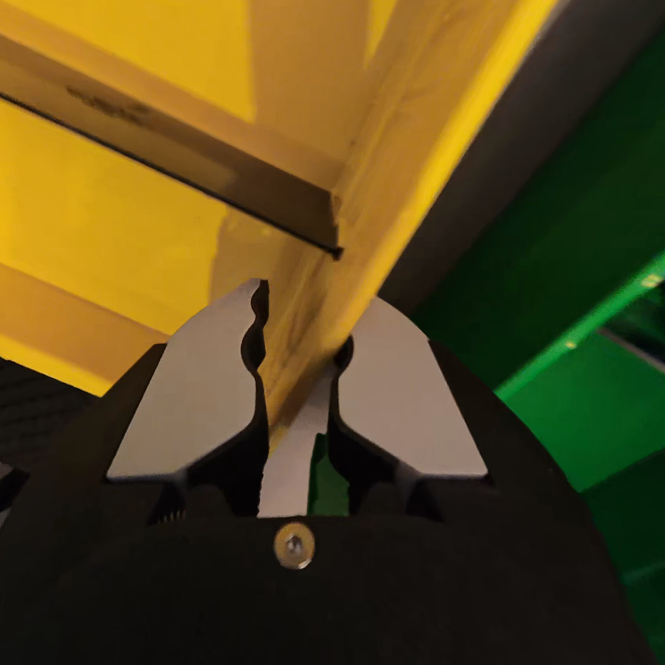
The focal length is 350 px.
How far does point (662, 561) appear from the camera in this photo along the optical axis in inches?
9.06

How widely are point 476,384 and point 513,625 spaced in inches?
1.85

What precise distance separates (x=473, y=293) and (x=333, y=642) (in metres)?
0.13

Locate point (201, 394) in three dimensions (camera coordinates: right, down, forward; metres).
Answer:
(-0.031, 0.014, 0.079)

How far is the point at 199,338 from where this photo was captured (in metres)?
0.09

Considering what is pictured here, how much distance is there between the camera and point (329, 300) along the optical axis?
0.11 metres

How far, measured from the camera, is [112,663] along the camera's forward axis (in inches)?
1.62

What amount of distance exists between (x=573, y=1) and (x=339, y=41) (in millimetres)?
87

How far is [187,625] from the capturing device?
4.5 cm

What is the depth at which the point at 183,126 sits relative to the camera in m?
0.14

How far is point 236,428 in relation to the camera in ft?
0.24

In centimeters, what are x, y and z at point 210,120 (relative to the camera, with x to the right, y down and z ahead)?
(-5.8, -10.0, 15.0)

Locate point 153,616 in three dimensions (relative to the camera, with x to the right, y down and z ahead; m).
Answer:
(-0.023, 0.035, 0.045)

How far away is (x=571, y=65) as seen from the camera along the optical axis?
14.0 cm

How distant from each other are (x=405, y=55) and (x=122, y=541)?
0.552 ft

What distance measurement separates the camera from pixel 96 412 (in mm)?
73

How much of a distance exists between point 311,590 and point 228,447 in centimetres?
2.9
